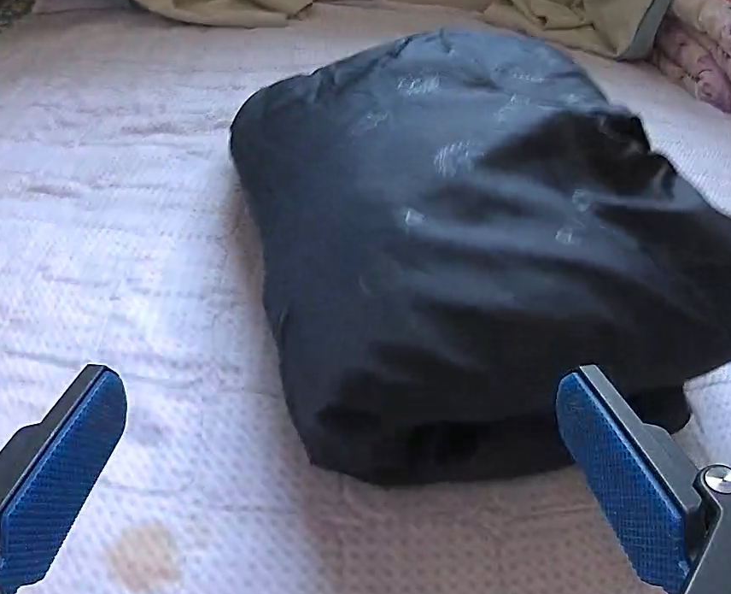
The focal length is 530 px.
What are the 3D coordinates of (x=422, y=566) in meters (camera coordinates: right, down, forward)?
(0.027, 0.127, 0.222)

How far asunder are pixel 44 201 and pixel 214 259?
179 millimetres

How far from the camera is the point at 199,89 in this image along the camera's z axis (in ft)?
1.833

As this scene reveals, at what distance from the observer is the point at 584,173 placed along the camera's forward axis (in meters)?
0.242

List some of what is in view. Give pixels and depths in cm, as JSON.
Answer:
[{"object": "dark jacket", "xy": [482, 238], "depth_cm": 21.6}, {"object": "brownish stain", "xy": [140, 555], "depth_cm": 20.7}]

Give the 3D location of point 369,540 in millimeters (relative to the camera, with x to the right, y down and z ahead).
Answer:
(3, 116, 229)

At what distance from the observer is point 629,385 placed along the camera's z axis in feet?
0.713

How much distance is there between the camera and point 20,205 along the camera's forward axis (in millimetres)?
375

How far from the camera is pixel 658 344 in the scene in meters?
0.204

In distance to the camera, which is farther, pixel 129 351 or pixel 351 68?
pixel 351 68

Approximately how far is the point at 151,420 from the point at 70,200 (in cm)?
23.6

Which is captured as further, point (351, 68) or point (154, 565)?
point (351, 68)

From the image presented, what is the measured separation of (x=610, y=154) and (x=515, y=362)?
124mm

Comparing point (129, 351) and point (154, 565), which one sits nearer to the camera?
point (154, 565)

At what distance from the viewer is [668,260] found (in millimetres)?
208

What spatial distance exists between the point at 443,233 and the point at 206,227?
226mm

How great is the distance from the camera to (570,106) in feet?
0.868

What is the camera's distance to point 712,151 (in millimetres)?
576
